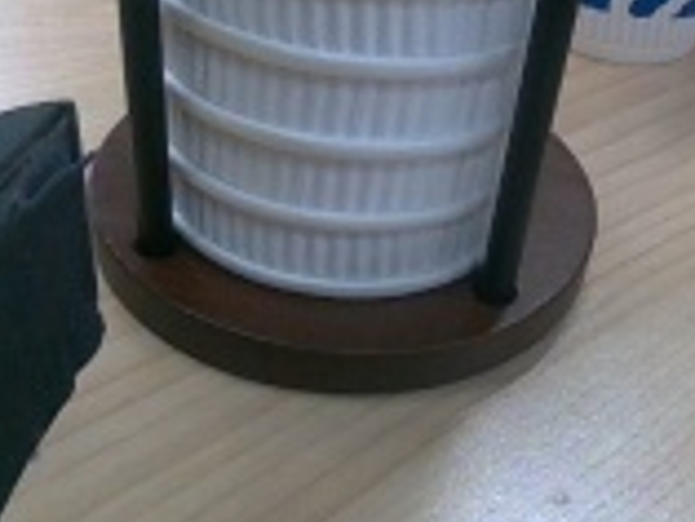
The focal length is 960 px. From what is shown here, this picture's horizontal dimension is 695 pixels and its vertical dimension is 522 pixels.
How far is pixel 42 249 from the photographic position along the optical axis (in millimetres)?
92

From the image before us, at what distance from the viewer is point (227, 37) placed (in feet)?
0.49

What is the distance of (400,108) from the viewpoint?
152mm

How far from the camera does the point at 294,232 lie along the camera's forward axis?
168 mm

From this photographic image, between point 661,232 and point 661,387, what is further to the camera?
point 661,232

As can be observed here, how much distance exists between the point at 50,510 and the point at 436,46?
9.2cm

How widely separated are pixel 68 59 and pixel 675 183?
161mm

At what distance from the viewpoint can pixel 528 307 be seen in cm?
17.8

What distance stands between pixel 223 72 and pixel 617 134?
0.13 metres

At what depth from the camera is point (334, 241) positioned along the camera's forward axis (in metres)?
0.17

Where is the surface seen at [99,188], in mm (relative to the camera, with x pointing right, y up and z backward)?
(-50, 15, -198)

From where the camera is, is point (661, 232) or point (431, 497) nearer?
point (431, 497)

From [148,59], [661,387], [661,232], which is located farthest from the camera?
[661,232]

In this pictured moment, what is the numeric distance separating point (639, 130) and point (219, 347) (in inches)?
5.38

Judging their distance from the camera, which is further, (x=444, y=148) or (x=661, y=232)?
(x=661, y=232)

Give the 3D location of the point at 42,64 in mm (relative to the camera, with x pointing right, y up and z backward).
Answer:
(-81, 53, -256)

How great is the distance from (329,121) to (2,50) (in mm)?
144

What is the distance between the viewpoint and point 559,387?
17.8 cm

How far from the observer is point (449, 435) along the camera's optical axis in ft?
0.55

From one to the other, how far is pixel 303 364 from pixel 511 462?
0.04 metres

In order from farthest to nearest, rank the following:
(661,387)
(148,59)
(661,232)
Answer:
1. (661,232)
2. (661,387)
3. (148,59)

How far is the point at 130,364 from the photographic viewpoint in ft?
0.58

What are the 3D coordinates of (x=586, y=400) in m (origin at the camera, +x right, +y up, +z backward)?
(0.044, -0.025, -0.176)
